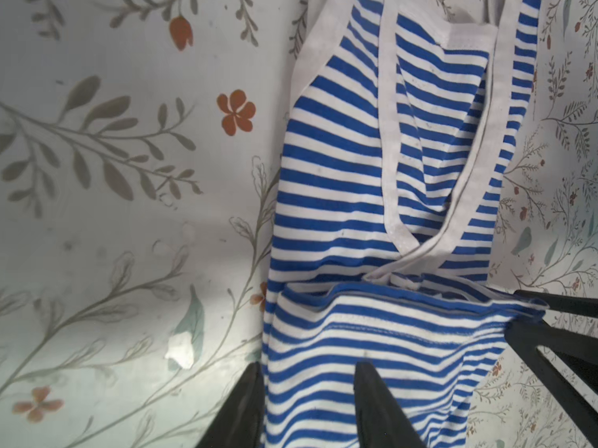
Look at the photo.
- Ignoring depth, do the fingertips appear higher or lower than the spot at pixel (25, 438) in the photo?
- higher
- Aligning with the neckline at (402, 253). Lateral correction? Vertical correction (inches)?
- right by 2.1 inches / up by 0.2 inches
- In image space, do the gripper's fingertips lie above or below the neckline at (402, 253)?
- below
